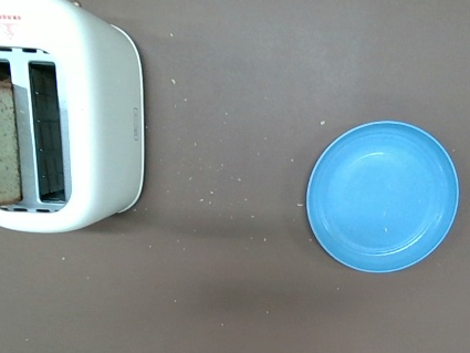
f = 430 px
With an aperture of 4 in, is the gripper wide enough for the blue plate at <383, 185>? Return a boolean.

False

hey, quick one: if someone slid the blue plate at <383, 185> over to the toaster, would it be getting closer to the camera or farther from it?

closer

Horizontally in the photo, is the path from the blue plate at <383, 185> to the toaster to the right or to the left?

left

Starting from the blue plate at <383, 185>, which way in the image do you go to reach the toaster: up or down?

up

